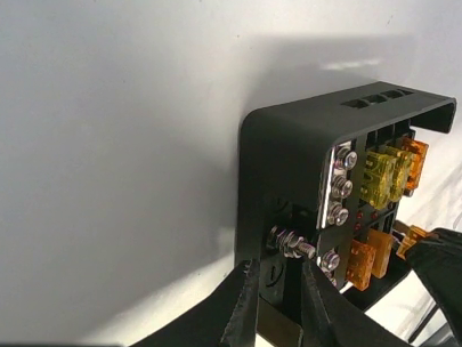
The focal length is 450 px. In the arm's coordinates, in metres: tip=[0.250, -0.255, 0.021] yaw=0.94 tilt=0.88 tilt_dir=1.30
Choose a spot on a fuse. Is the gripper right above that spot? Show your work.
Fuse: at (362, 257)
Spot straight below the gripper: (261, 264)
Gap right in the picture: about 0.031 m
Gap up in the picture: about -0.006 m
Picture right, in the arm's axes = (cos(yaw), sin(yaw)) = (cos(0.94), sin(0.94)) = (0.590, 0.808)
Picture up, in the arm's axes = (-sin(yaw), cos(yaw)) = (-0.808, 0.590)
Move = gap right * picture right + gap up * picture up = 0.031 * (0.590, 0.808) + (-0.006) * (-0.808, 0.590) = (0.023, 0.022) m
Target = tip + move = (0.250, -0.255) + (0.023, 0.022) = (0.273, -0.233) m
Length of the move = sqrt(0.023^2 + 0.022^2) = 0.032 m
Lined up (within 0.02 m)? 0.032 >= 0.02, so no
